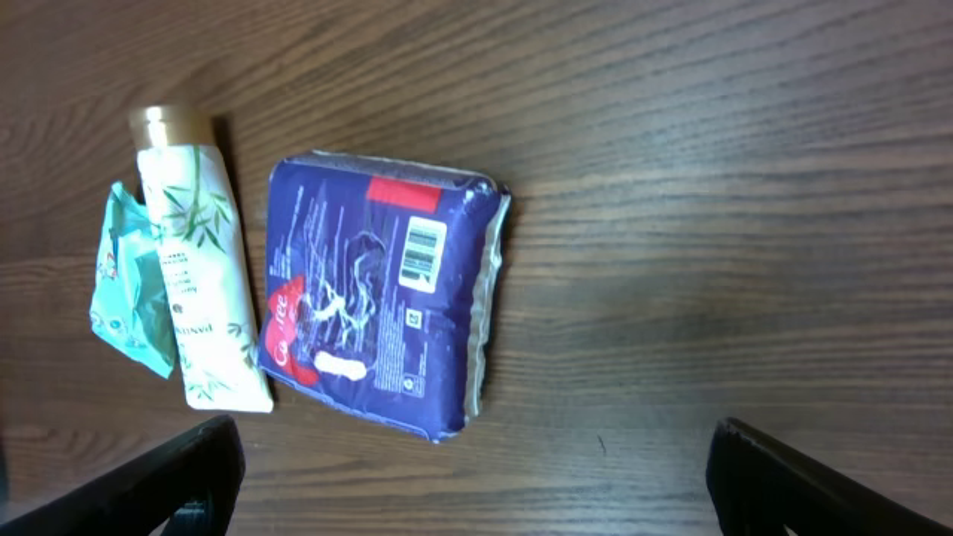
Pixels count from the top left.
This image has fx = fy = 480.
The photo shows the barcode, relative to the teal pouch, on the right.
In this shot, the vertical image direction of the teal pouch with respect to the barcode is down.
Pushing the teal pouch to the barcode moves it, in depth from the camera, closer
